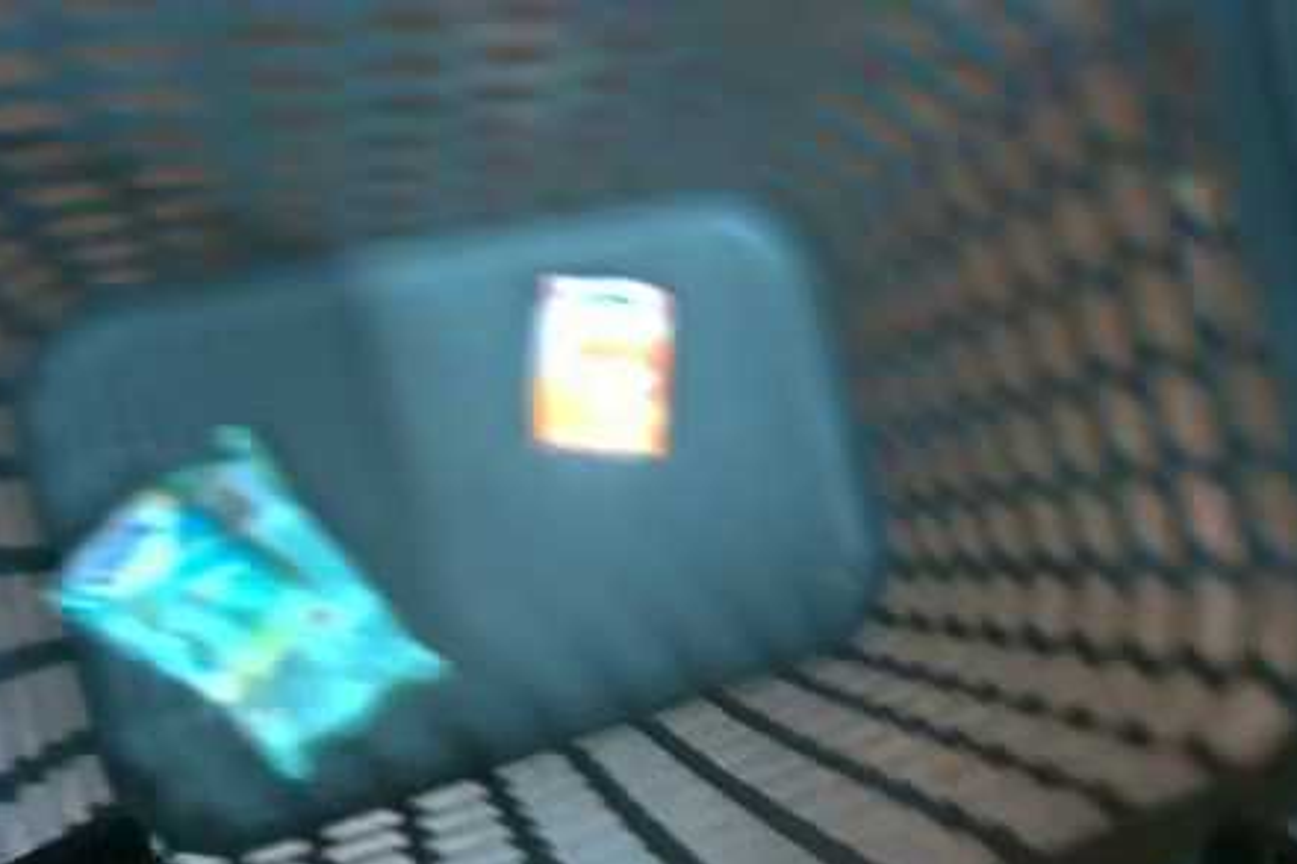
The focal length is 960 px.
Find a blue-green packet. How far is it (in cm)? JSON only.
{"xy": [231, 603], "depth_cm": 38.0}
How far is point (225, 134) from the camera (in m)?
0.295
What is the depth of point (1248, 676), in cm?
29.4
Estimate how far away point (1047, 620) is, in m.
0.373
